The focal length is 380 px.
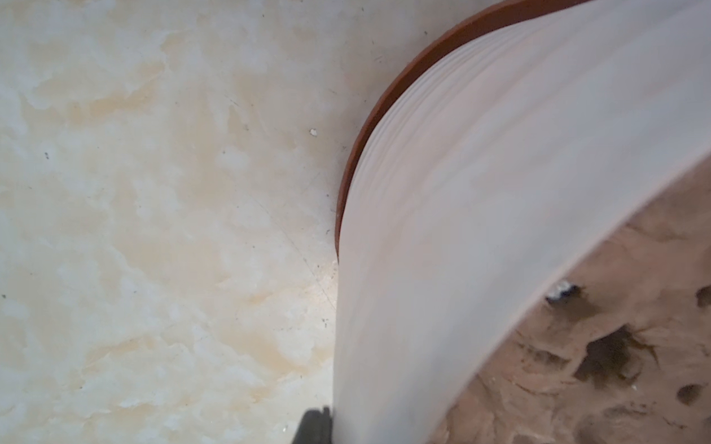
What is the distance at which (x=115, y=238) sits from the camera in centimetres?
21.4

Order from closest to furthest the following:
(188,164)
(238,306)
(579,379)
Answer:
1. (579,379)
2. (188,164)
3. (238,306)

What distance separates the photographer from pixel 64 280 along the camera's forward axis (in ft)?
0.726

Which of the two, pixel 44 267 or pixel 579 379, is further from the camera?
pixel 44 267

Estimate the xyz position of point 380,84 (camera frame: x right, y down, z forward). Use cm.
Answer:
(1.2, -6.6, 19.3)

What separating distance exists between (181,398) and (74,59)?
20.9 cm

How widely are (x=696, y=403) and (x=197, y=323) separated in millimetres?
235

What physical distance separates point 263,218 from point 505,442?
0.150m

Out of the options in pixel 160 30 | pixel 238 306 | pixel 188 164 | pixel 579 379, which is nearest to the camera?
pixel 579 379

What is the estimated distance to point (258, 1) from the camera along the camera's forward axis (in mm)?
174

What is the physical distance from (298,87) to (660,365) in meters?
0.173

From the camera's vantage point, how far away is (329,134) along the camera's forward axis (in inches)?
7.90

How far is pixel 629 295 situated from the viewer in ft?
0.359

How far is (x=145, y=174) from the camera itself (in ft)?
0.659

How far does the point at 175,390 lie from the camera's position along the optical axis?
0.852 feet

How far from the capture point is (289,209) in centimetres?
21.5

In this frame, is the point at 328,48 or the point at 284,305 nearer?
the point at 328,48

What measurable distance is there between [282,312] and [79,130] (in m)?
0.149

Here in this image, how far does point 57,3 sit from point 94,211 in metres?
0.100

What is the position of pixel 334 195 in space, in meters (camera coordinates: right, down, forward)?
(-0.012, -0.014, 0.214)

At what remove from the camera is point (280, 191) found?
21.1 centimetres

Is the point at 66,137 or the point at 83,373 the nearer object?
the point at 66,137

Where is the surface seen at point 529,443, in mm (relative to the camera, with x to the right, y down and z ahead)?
(56, 67, 129)
